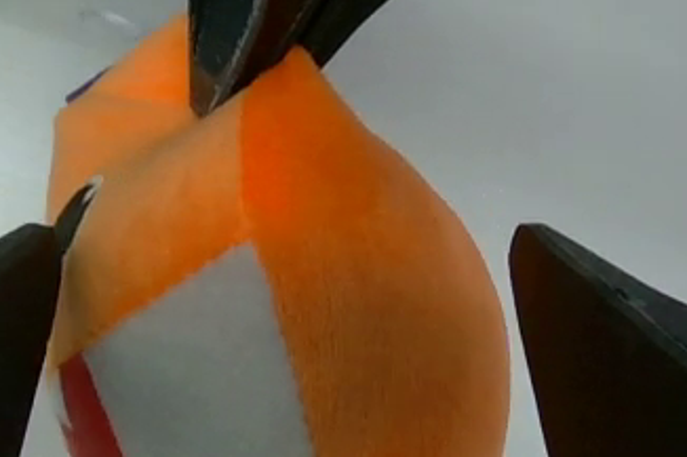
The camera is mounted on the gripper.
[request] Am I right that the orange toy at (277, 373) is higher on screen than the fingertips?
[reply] no
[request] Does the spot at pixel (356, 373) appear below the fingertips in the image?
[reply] yes
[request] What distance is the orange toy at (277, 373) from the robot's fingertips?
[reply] 1.3 inches
